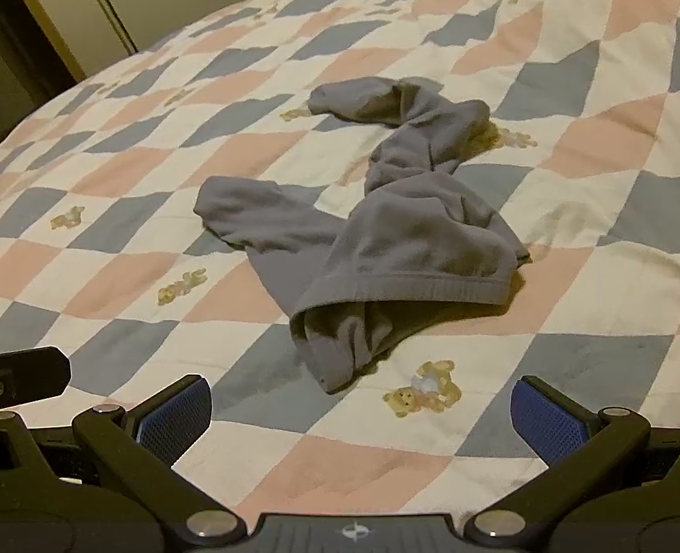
From where the picture was taken, pixel (326, 364) is about 46.4 cm away.
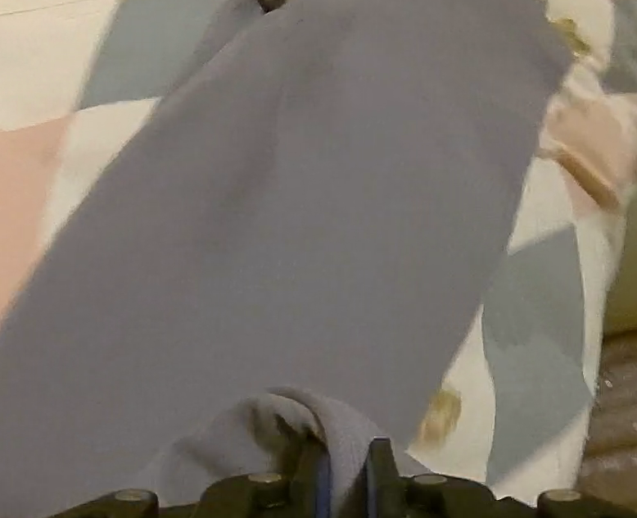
From where the picture was taken, pixel (122, 97) is about 21.9 cm away.
